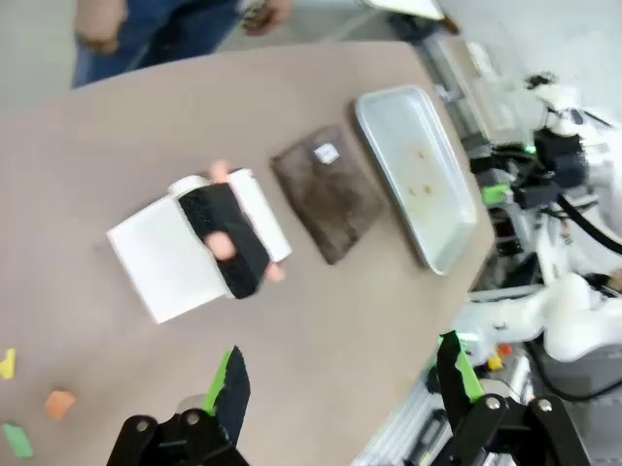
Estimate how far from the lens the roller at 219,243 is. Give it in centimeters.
22.6 cm

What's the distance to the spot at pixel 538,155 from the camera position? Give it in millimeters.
415 mm

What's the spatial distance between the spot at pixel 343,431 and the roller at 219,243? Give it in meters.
0.362 m

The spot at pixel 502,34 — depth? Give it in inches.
103.1 in

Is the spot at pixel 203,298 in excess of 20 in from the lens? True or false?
false

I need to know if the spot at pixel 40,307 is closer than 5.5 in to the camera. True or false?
false

